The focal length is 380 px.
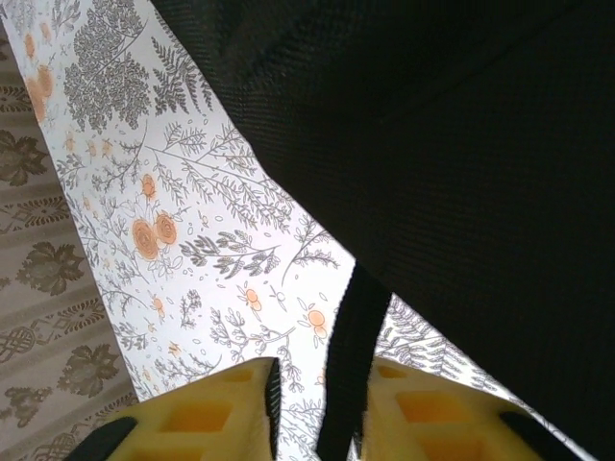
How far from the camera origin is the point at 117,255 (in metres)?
0.389

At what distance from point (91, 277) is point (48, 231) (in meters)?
0.078

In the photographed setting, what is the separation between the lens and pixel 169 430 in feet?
0.198

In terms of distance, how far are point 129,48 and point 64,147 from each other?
0.568ft

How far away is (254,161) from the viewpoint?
0.240 metres

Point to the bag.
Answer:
[461,144]

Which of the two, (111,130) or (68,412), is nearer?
(111,130)

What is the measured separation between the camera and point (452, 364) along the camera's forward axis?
7.68 inches

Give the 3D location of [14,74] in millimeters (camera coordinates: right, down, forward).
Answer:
(-370, -195, 465)

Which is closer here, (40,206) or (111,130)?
(111,130)

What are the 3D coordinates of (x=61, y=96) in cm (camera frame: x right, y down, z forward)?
(-25.0, -13.4, 37.1)

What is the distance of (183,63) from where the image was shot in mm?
254

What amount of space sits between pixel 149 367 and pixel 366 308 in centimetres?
41.9

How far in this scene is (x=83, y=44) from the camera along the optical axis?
0.322m

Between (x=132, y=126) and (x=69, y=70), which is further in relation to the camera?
(x=69, y=70)

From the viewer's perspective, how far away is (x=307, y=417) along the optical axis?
277mm

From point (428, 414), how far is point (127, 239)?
0.360m

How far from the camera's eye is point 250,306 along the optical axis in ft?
0.924
